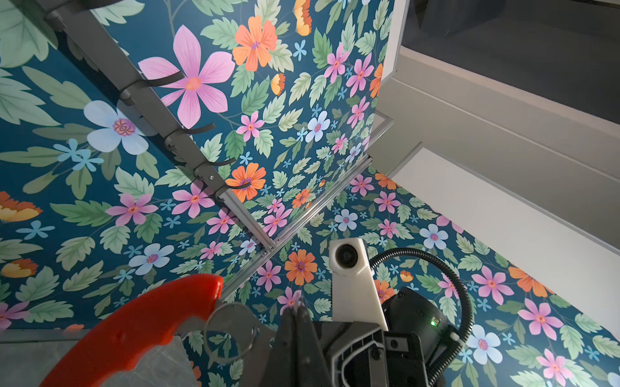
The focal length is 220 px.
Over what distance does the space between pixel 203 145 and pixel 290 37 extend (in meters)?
0.244

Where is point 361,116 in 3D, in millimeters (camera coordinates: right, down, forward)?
(212, -244, 710)

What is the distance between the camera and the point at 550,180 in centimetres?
144.0

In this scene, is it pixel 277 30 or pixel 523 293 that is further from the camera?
pixel 523 293

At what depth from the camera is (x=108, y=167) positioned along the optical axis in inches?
13.15

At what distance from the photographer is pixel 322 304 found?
0.727 metres

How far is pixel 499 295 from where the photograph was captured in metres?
0.652

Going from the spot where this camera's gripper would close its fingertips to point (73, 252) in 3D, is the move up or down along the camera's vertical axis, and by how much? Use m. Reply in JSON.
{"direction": "down", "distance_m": 0.039}

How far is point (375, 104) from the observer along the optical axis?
71.3cm

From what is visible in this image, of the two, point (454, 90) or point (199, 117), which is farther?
point (454, 90)

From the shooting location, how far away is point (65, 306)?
1.356ft

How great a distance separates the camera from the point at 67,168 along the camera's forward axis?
30.2 cm

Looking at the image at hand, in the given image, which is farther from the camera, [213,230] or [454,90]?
[454,90]

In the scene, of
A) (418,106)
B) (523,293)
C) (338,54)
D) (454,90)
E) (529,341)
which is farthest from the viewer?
(418,106)

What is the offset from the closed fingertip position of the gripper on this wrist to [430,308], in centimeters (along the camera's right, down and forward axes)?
(15.4, 7.0, 15.4)

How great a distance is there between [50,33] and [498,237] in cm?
114.3

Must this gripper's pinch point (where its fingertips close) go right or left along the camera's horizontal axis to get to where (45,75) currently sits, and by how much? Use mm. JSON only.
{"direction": "left", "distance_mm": 280}

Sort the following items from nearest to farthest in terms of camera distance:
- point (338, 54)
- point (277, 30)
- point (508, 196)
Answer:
point (277, 30) → point (338, 54) → point (508, 196)

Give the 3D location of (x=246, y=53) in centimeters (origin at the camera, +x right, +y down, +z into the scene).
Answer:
(-8.4, -22.2, 36.1)

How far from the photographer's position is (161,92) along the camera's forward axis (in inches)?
12.60

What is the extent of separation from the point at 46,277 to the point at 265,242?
0.491 meters

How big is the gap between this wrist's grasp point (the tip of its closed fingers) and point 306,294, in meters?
0.710

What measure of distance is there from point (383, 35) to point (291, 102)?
29.5 cm

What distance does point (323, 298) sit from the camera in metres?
0.734

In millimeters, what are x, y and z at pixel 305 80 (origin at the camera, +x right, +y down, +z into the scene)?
(18, -233, 468)

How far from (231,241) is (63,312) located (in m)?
0.358

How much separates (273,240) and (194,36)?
0.609 meters
